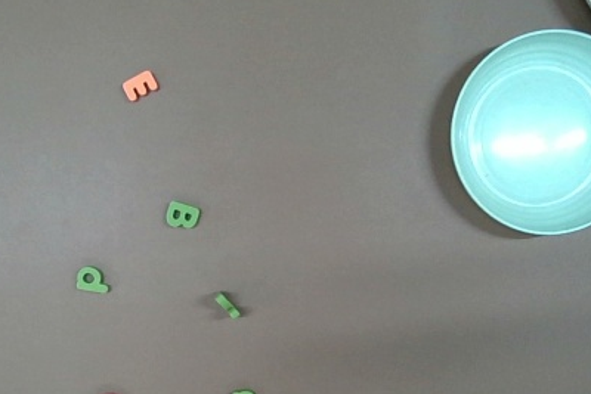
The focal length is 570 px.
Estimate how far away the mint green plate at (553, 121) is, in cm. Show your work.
True size: about 19.7 cm
Opposite edges: (551, 30), (551, 233)
Size in pixels = 233 - 30 = 203 px
Depth = focal length * true size / size in pixels = 570 * 19.7 / 203 = 55.3 cm
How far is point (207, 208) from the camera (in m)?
0.585
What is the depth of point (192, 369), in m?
0.597
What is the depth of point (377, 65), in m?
0.574
